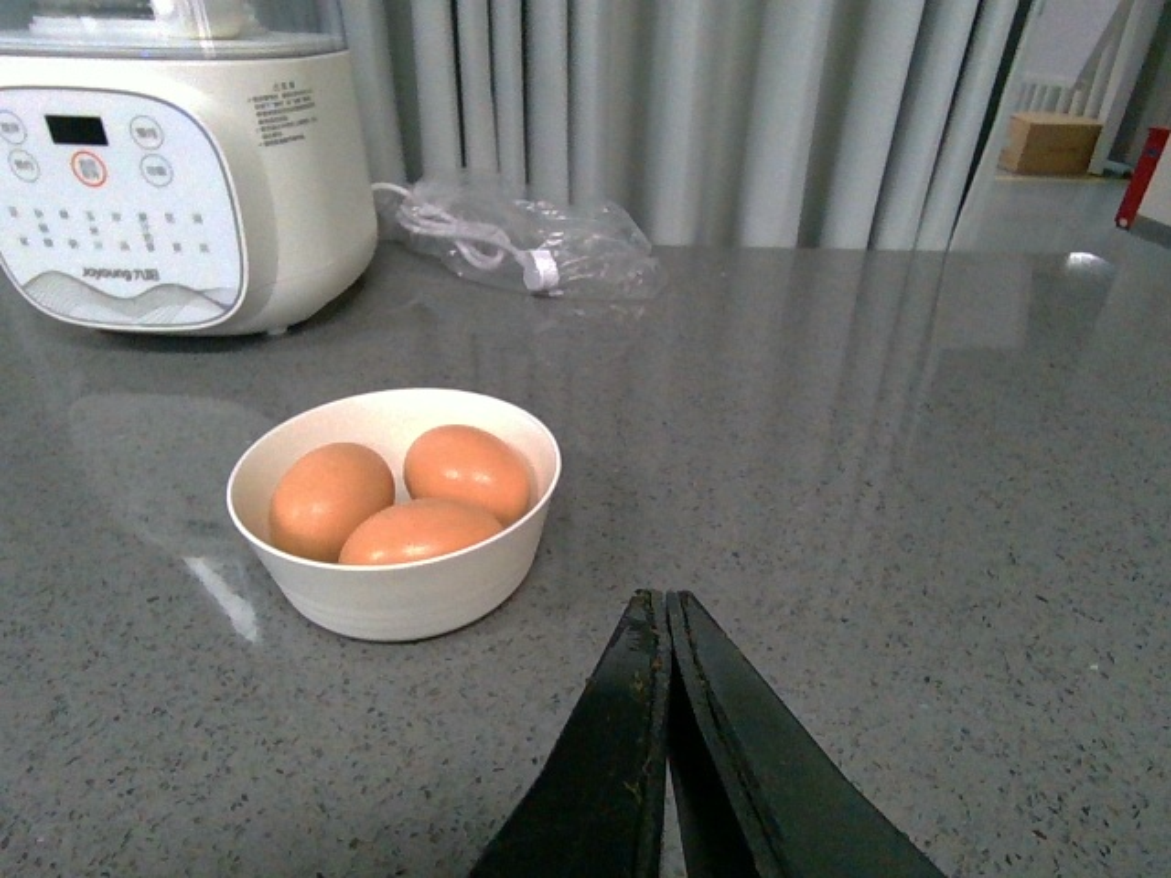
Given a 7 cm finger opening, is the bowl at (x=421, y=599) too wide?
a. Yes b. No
a. Yes
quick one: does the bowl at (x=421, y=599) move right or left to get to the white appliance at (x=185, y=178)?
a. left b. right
a. left
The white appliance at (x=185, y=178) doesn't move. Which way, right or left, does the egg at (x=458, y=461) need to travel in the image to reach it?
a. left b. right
a. left
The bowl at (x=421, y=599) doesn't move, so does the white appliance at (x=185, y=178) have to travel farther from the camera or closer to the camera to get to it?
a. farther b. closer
b. closer
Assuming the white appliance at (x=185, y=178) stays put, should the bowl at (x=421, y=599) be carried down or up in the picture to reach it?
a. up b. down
a. up
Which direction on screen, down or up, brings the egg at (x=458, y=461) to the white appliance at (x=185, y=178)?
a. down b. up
b. up
